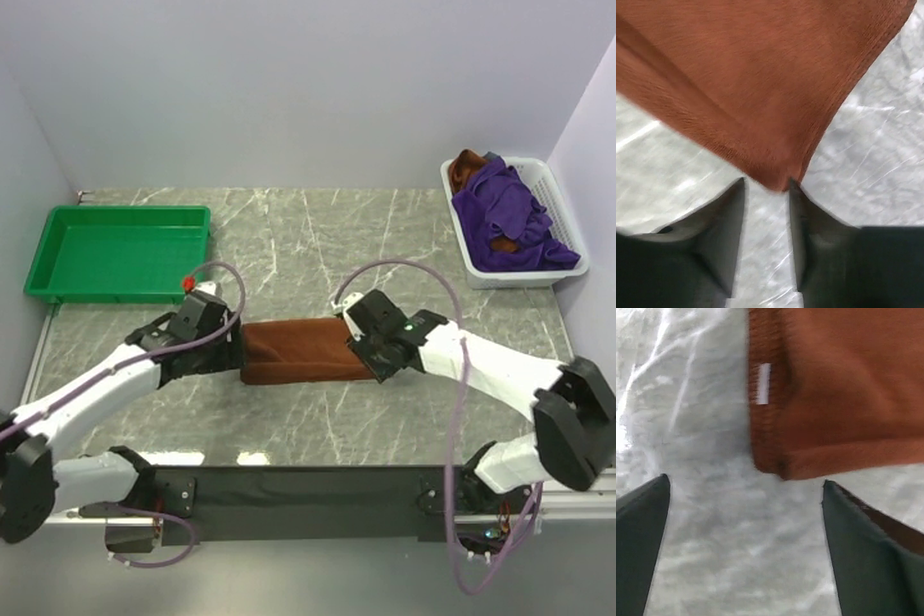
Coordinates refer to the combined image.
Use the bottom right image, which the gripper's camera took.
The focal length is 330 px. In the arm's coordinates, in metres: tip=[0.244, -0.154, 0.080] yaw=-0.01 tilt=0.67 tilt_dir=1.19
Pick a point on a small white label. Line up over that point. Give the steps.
Small white label: at (761, 382)
Where the gripper would land: (720, 445)
Error right in the picture ≈ 0.025 m
Error up in the picture ≈ 0.040 m
Picture right, in the arm's axes = (cos(yaw), sin(yaw)) = (cos(-0.01), sin(-0.01)) = (1.000, -0.010)
Picture up, in the arm's axes = (-sin(yaw), cos(yaw)) = (0.010, 1.000)
Move = error right · picture right + error up · picture up = 0.025 · (1.000, -0.010) + 0.040 · (0.010, 1.000) = (0.025, 0.040) m
New position = tip + move = (0.244, -0.154) + (0.025, 0.040) = (0.269, -0.114) m
Distance to move = √(0.025² + 0.040²) = 0.047 m
Lined up to begin with (within 0.02 m)? 0.047 ≥ 0.02, so no
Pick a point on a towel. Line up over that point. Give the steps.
Towel: at (896, 359)
Where the gripper would land: (720, 445)
Error right in the picture ≈ 0.112 m
Error up in the picture ≈ 0.055 m
Picture right, in the arm's axes = (cos(yaw), sin(yaw)) = (cos(-0.01), sin(-0.01)) = (1.000, -0.010)
Picture up, in the arm's axes = (-sin(yaw), cos(yaw)) = (0.010, 1.000)
Move = error right · picture right + error up · picture up = 0.112 · (1.000, -0.010) + 0.055 · (0.010, 1.000) = (0.113, 0.054) m
New position = tip + move = (0.244, -0.154) + (0.113, 0.054) = (0.357, -0.100) m
Distance to move = √(0.113² + 0.054²) = 0.125 m
Lined up to begin with (within 0.02 m)? 0.125 ≥ 0.02, so no
